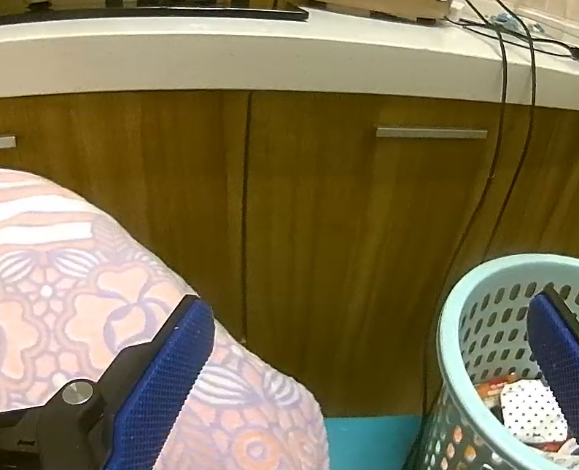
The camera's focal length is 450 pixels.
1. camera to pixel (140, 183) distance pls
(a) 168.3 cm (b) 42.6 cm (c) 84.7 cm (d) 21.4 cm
b
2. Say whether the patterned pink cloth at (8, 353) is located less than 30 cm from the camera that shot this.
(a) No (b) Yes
b
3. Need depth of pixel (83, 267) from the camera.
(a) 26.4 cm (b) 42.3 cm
a
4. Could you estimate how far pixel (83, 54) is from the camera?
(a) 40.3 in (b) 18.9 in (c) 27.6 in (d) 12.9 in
d
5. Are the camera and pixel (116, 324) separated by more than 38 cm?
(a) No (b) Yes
a
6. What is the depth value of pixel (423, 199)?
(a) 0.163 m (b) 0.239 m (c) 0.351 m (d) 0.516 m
d
